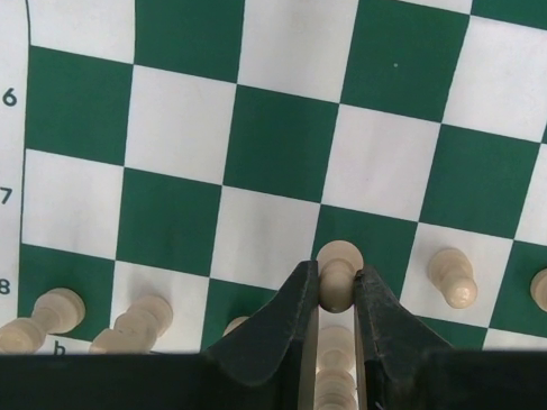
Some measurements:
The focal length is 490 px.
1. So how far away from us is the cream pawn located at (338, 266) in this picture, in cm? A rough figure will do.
About 14 cm
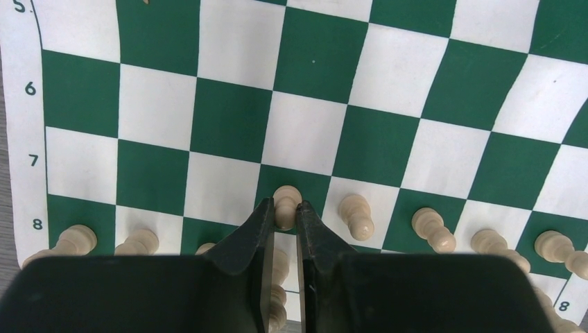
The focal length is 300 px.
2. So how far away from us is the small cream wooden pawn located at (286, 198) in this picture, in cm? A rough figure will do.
About 14 cm
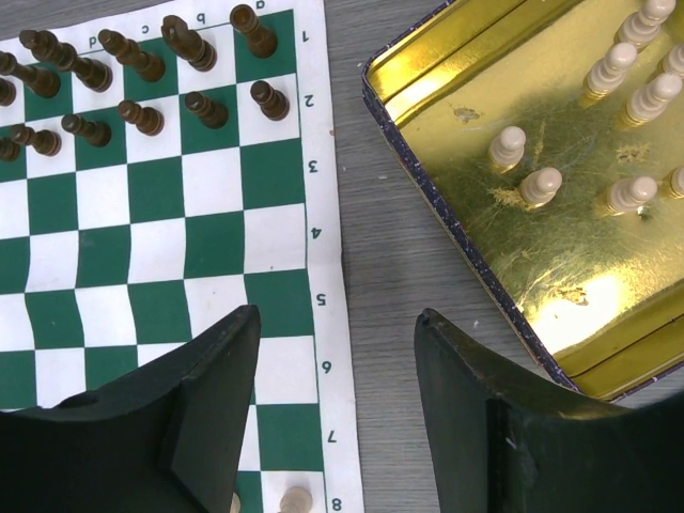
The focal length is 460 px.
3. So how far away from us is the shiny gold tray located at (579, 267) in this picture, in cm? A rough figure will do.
About 22 cm
